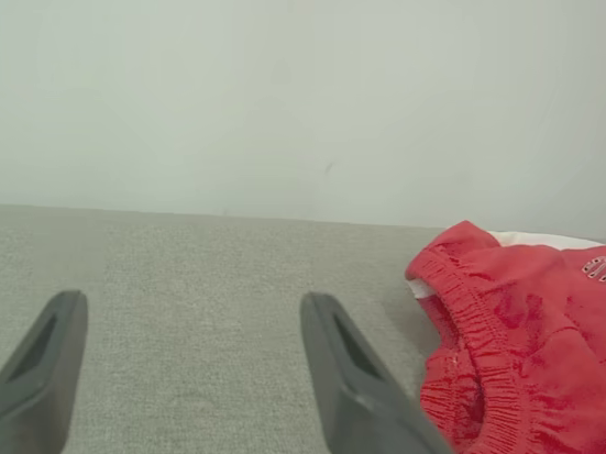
Q1. Range to the spot at 348,28? Answer in a sentence.
A1. From the look of it, the spot at 348,28 is 63.2 cm from the camera.

Q2. Range to the spot at 597,28? Answer in a sentence.
A2. From the look of it, the spot at 597,28 is 72.2 cm from the camera.

Q3. Range to the spot at 270,194? Answer in a sentence.
A3. From the look of it, the spot at 270,194 is 68.1 cm from the camera.

Q4. Range to the spot at 275,237? Answer in a sentence.
A4. From the look of it, the spot at 275,237 is 44.0 cm from the camera.

